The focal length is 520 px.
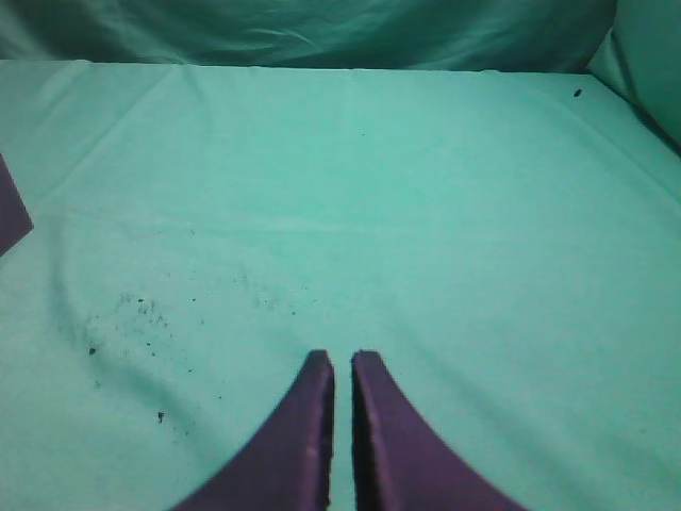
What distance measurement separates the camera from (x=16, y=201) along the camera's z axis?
1.245ft

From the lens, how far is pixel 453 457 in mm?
76

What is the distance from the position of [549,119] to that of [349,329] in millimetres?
353

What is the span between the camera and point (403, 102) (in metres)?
0.579

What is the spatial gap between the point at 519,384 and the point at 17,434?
0.253 meters

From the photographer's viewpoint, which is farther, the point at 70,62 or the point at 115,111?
the point at 70,62

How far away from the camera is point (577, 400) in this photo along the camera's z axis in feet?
0.876

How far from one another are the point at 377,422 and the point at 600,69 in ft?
2.130

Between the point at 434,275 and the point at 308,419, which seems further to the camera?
the point at 434,275

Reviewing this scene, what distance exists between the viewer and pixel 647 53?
52.4 cm

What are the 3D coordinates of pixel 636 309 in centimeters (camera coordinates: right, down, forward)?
(17.8, 4.4, 31.8)

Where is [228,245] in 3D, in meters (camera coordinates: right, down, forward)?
(-0.083, 0.007, 0.376)

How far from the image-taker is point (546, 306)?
322mm

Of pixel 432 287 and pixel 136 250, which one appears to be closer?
pixel 432 287

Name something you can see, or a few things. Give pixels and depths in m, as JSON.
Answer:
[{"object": "cube", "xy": [11, 208], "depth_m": 0.375}]

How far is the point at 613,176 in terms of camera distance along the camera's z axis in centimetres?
44.5

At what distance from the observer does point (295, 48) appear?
2.192ft

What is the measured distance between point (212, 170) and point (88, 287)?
159 millimetres
